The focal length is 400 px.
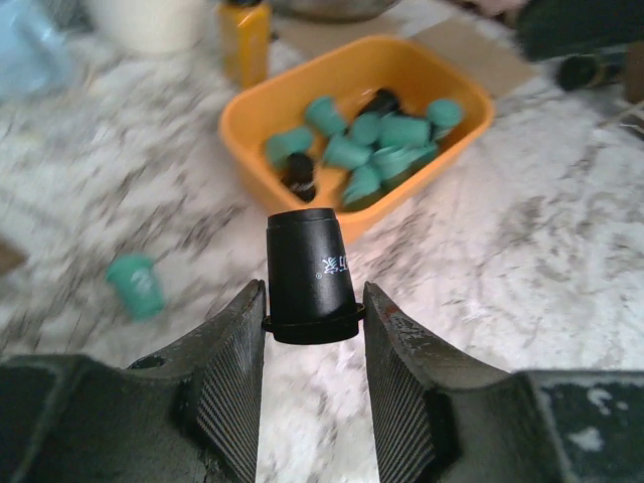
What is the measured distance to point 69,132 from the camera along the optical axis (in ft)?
1.255

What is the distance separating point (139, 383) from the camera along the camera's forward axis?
1.84 inches

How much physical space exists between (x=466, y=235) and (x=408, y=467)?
32.6cm

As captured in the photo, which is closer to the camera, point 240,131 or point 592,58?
point 240,131

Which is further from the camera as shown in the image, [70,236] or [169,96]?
[169,96]

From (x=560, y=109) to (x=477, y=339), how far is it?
1.161ft

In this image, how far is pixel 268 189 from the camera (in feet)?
1.002

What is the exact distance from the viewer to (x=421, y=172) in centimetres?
31.6

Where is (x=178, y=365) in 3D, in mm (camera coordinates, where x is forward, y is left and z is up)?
(73, 27, -23)

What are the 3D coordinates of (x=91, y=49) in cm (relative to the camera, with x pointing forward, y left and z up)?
(45.1, 26.7, 22.4)

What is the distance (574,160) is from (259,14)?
37.9 cm

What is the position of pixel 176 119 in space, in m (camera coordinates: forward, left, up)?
(0.409, 0.151, 0.129)

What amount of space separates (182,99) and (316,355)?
1.018 feet

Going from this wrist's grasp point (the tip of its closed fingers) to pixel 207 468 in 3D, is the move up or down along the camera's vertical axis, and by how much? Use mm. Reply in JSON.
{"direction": "down", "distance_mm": 26}

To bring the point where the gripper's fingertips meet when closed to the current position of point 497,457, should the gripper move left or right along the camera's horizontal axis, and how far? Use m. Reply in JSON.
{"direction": "right", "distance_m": 0.025}

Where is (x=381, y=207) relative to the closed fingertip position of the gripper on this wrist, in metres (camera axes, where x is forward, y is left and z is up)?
(0.146, -0.051, 0.044)

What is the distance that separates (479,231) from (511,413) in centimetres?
36.6

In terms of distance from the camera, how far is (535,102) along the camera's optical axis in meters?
0.498

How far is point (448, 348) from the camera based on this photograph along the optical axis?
8.5 centimetres

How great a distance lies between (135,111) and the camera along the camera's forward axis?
1.340 feet

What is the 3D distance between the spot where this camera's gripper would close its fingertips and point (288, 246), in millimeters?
28

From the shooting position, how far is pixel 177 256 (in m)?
0.327

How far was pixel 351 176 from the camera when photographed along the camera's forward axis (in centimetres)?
38.8

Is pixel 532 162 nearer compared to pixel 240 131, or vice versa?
pixel 240 131

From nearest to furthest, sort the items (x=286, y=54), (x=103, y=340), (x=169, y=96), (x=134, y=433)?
1. (x=134, y=433)
2. (x=103, y=340)
3. (x=169, y=96)
4. (x=286, y=54)

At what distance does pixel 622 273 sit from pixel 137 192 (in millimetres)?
460

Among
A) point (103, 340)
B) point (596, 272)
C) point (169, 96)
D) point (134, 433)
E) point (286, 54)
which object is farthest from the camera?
point (286, 54)
